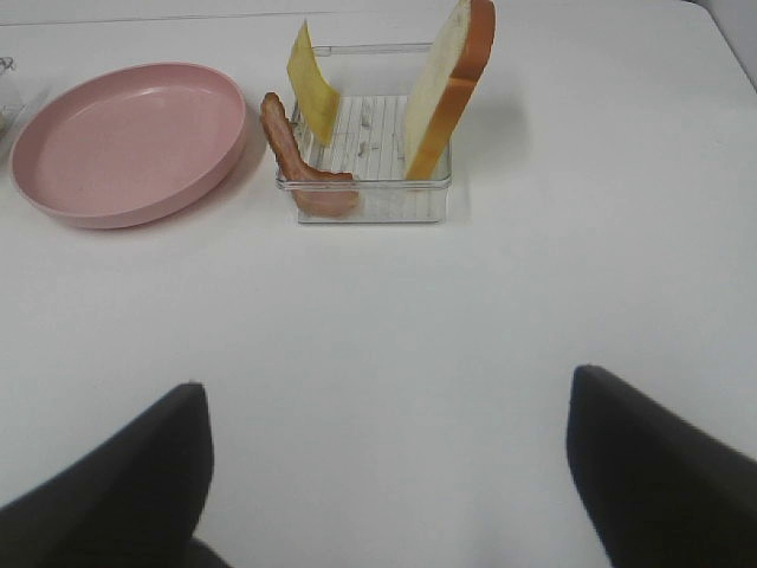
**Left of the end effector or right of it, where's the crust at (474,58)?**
right

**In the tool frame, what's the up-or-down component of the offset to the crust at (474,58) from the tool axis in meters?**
0.058 meters up

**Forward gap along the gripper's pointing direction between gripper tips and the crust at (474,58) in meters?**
0.329 meters

